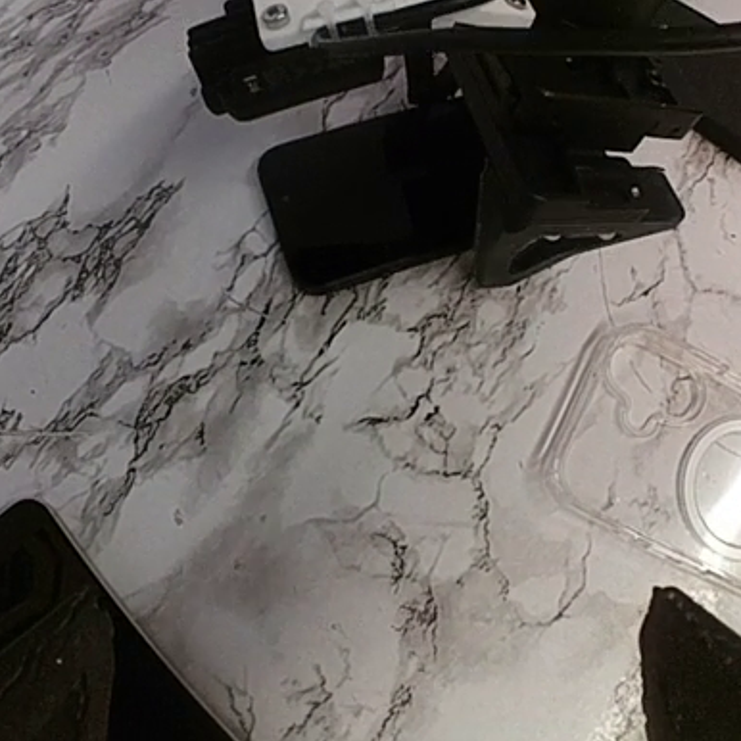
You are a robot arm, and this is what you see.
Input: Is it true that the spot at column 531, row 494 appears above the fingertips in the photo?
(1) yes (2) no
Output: (1) yes
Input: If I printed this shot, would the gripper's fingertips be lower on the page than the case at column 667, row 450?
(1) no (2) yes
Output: (2) yes
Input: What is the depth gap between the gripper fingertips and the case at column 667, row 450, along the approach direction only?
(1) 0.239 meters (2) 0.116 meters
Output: (2) 0.116 meters
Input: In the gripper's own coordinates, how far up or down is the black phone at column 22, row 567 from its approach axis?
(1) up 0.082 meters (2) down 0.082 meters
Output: (2) down 0.082 meters
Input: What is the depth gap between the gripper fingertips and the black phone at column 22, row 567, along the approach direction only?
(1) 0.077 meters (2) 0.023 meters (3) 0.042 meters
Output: (1) 0.077 meters
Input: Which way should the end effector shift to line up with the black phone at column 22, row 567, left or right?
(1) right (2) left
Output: (2) left
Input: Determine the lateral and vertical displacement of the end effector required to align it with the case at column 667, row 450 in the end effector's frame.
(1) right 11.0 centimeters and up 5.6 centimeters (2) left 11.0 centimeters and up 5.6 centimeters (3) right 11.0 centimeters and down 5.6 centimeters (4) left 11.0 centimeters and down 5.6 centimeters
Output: (3) right 11.0 centimeters and down 5.6 centimeters
